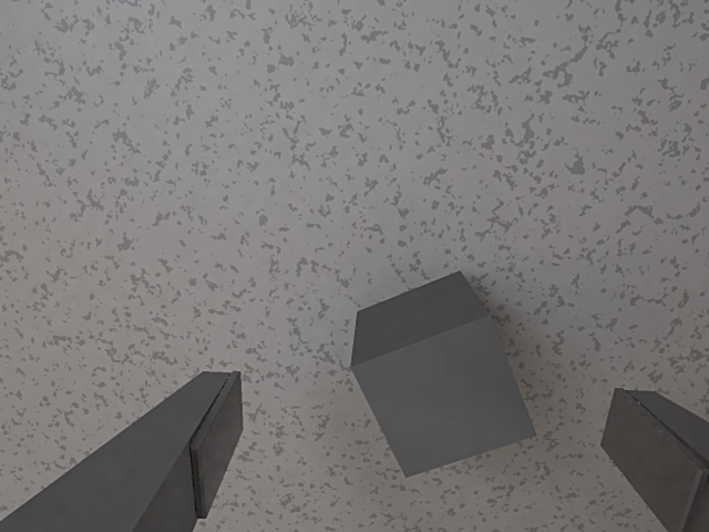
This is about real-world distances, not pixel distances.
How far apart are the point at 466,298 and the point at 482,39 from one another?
6.9 cm

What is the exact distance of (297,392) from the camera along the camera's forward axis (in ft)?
0.468

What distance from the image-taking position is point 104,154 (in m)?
0.123

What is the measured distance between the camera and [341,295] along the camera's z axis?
13.2cm

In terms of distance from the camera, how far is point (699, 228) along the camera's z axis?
0.120 meters

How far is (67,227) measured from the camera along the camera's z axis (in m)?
0.130

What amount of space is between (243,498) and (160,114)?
13.8 cm

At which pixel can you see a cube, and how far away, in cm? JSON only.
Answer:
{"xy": [438, 376], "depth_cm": 9.9}

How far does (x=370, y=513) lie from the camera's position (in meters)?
0.156

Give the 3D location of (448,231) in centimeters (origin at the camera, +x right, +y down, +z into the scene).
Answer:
(2.8, -1.1, 12.4)

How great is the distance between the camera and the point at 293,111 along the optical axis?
117 mm

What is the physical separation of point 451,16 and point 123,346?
0.473ft

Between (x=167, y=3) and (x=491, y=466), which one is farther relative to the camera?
(x=491, y=466)

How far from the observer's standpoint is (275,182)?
12.3 cm

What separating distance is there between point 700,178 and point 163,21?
0.156m

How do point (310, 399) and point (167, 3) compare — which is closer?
point (167, 3)

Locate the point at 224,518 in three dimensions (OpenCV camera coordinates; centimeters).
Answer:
(-5.1, 9.8, 16.0)
